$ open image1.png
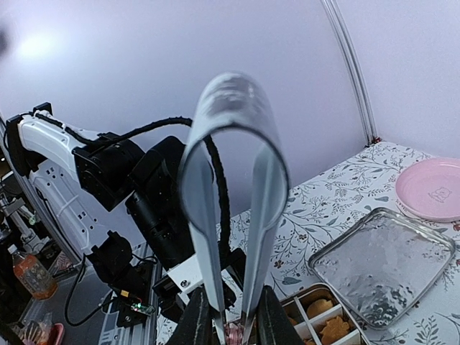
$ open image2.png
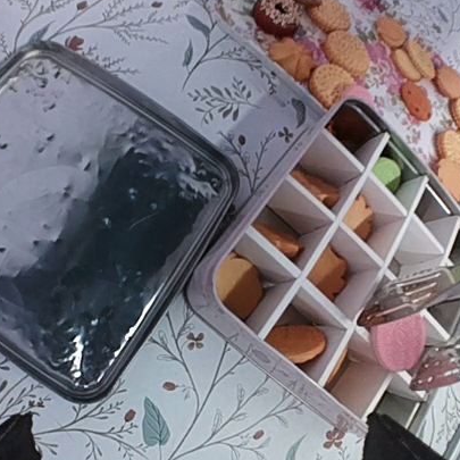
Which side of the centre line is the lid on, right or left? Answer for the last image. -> Left
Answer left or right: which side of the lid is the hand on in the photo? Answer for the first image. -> Left
